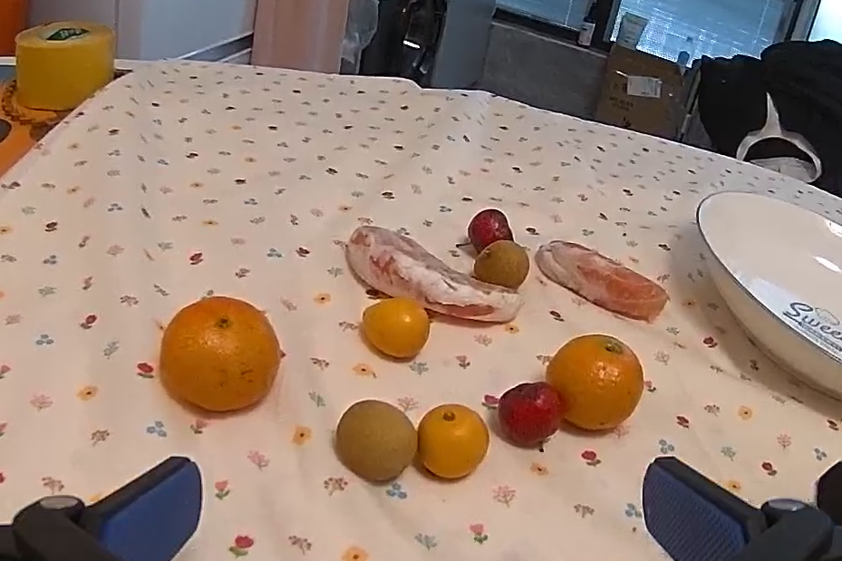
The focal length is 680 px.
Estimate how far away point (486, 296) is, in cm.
30.0
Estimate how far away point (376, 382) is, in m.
0.27
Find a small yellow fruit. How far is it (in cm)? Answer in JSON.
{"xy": [394, 324], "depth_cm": 27.4}
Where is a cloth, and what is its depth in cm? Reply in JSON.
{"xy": [2, 386], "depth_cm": 21.7}
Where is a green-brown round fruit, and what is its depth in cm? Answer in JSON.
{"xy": [374, 431], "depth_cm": 21.9}
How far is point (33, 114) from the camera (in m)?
0.42
